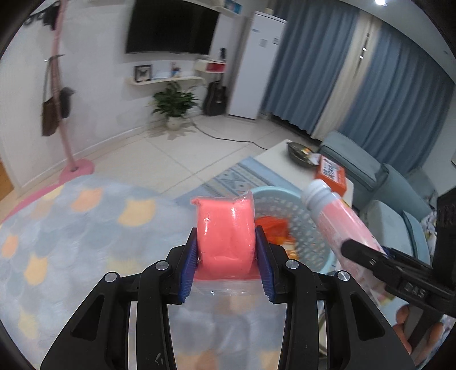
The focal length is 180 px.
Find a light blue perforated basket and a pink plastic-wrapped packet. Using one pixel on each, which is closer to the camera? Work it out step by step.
Light blue perforated basket: pixel (302, 227), depth ≈ 47.2 cm
Pink plastic-wrapped packet: pixel (225, 230), depth ≈ 10.3 cm
Comparison: 10.3 < 47.2
Answer: pink plastic-wrapped packet
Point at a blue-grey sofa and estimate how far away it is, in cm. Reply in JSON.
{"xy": [379, 182], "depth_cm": 125.3}
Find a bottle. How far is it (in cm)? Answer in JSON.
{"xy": [342, 222], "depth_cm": 14.5}
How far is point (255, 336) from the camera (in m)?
0.14
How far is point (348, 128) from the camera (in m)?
2.06
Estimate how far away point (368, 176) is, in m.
1.31
